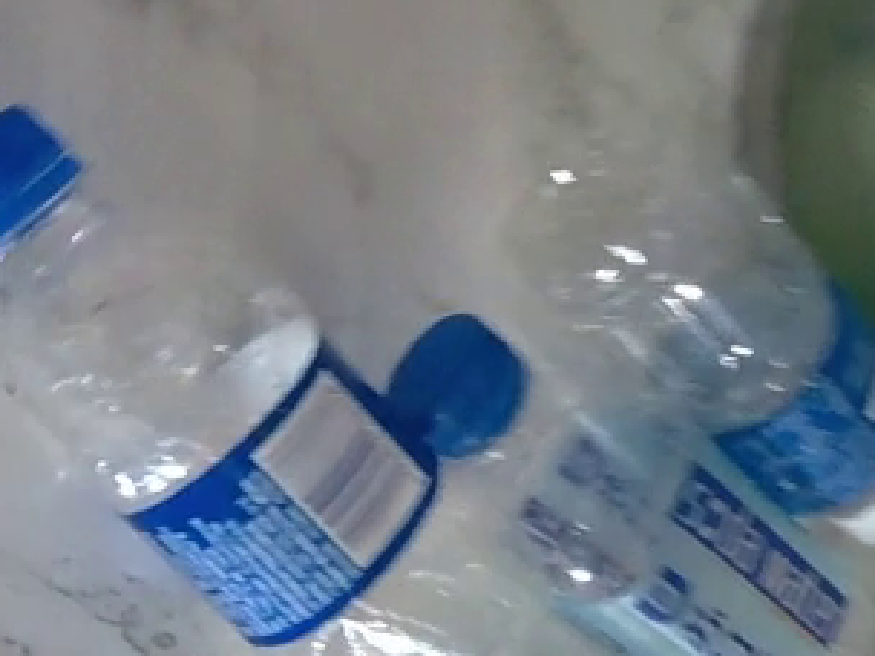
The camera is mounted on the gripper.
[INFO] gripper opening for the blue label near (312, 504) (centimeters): 5
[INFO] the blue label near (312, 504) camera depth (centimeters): 22
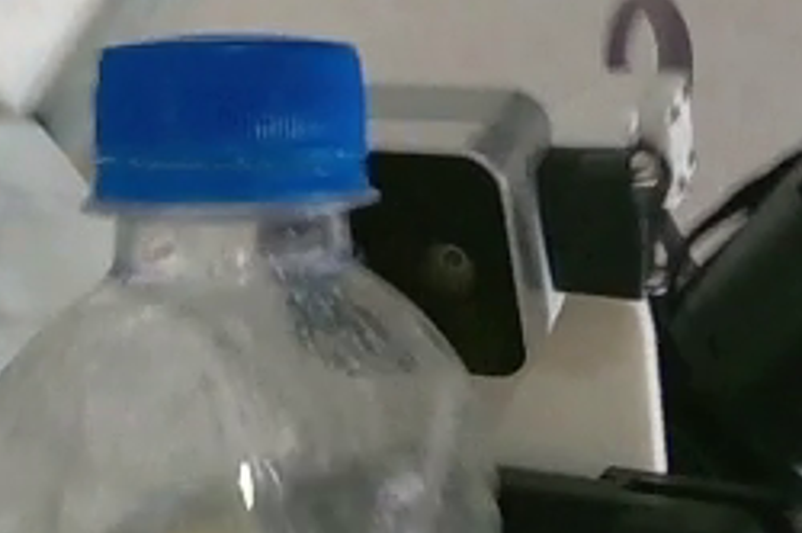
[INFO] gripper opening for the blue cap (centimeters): 2
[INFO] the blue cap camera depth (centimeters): 13
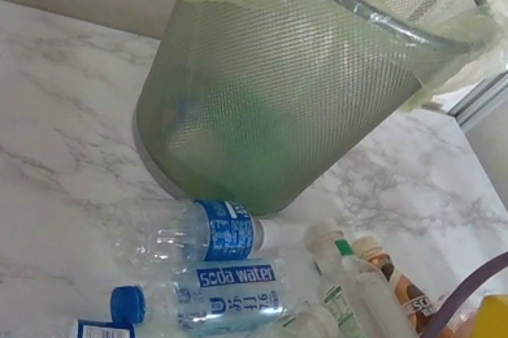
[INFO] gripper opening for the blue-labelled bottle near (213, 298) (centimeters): 6
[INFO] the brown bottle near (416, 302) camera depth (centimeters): 52
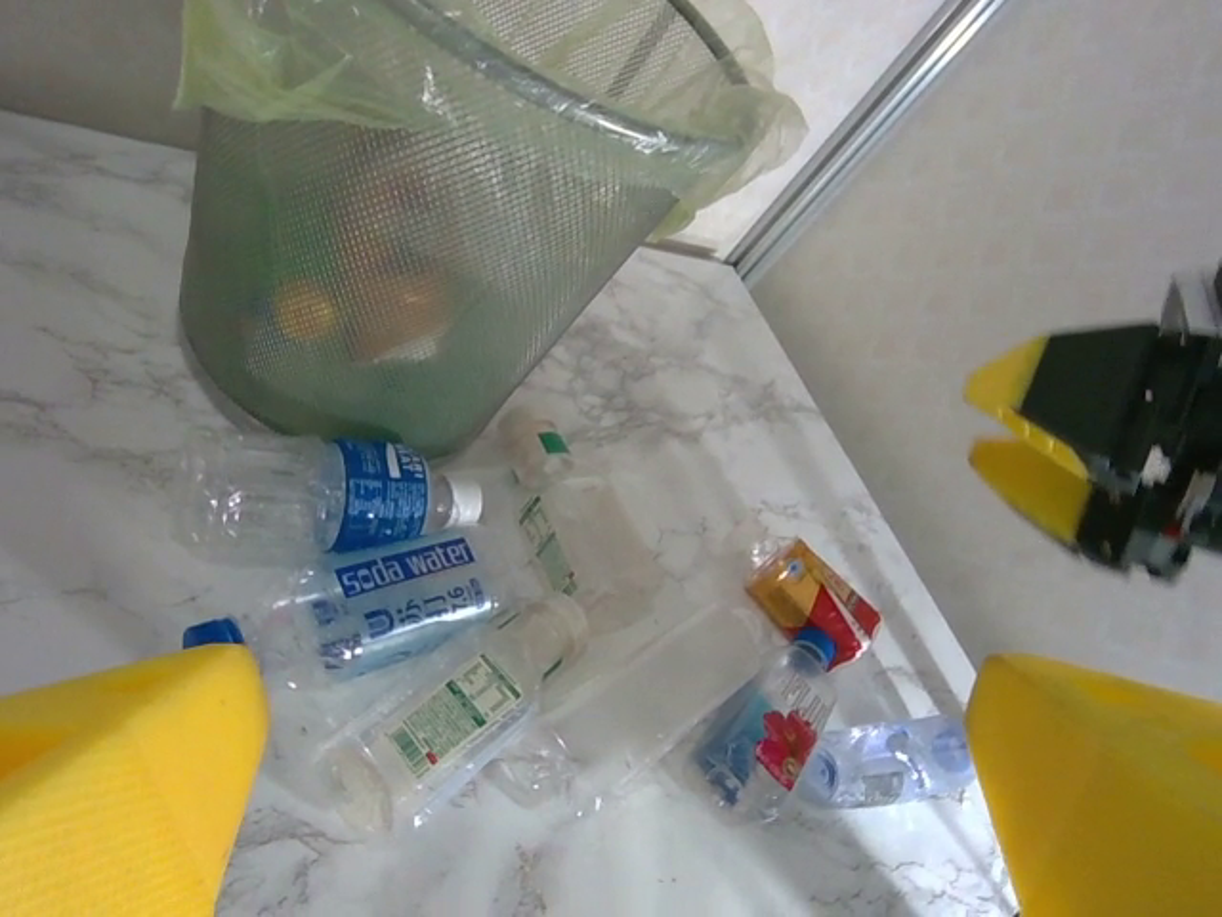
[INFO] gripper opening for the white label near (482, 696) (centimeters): 3
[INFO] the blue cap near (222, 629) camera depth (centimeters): 34
